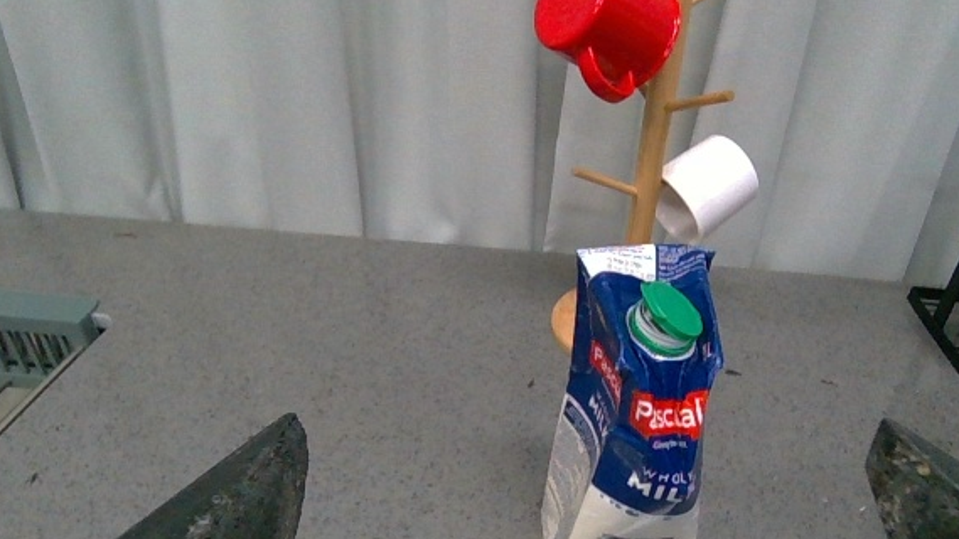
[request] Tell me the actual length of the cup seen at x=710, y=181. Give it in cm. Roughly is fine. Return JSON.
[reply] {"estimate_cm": 9}
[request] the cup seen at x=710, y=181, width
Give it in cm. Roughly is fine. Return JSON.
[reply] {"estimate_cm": 6}
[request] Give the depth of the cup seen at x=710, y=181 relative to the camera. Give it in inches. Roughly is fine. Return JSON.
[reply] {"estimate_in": 21}
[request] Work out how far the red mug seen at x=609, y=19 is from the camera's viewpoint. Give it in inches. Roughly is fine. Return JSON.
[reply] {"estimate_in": 16}
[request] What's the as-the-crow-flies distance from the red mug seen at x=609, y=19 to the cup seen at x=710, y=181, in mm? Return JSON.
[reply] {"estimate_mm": 166}
